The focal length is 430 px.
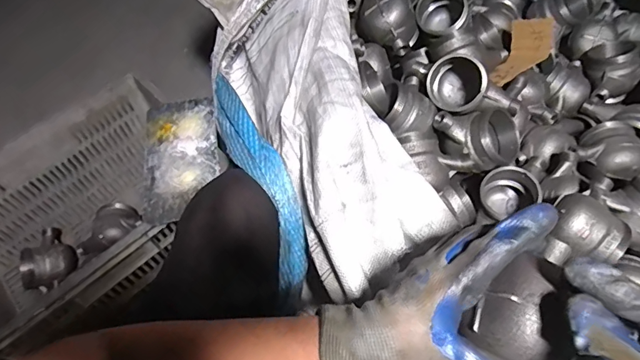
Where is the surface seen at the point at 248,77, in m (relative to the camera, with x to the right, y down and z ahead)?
(-0.110, -0.158, 0.664)

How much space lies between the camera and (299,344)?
0.961 feet

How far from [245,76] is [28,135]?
0.388 meters

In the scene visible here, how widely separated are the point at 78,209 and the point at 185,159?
36.2 cm

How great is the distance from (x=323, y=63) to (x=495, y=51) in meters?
0.380

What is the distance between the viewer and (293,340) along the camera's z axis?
0.971 ft

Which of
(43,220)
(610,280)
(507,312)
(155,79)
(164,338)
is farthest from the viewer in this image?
(155,79)

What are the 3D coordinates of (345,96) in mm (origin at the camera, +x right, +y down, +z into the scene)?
(27, -88, 454)

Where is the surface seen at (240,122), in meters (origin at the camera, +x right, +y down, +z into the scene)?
(-0.094, -0.069, 0.513)

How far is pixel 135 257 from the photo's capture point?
0.673m

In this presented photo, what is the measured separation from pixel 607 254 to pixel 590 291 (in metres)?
0.346

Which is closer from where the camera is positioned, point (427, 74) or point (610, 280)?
point (610, 280)

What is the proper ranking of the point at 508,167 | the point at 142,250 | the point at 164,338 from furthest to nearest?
the point at 142,250
the point at 508,167
the point at 164,338

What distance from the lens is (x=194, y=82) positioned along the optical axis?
117.7cm

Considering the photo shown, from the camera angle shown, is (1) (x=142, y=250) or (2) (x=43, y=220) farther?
(2) (x=43, y=220)

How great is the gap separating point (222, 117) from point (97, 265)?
283 millimetres

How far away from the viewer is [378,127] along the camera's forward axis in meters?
0.471

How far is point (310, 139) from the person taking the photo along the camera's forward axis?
1.497 feet

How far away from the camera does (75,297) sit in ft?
2.111

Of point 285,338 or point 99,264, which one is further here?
point 99,264

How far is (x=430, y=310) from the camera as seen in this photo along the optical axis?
0.888 feet

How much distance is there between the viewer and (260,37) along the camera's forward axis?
605 millimetres

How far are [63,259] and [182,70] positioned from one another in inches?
22.10
